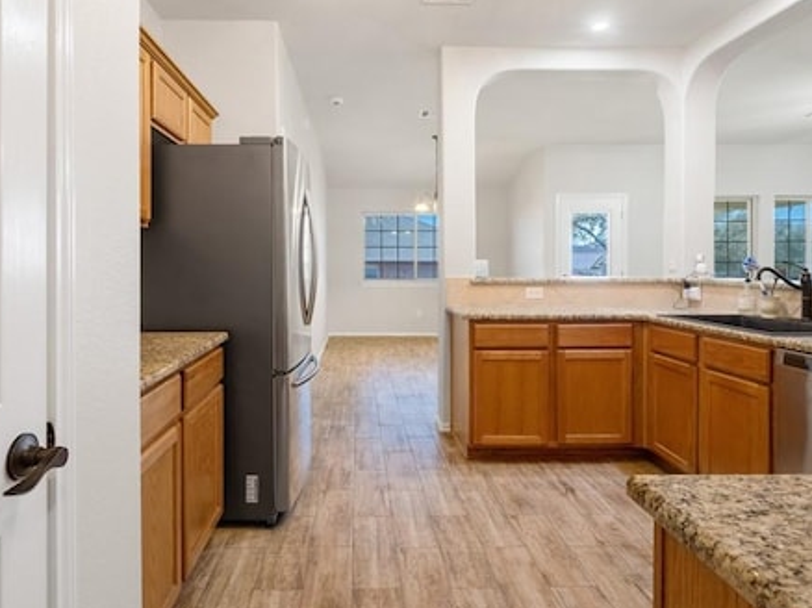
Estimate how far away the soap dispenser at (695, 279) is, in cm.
341.8
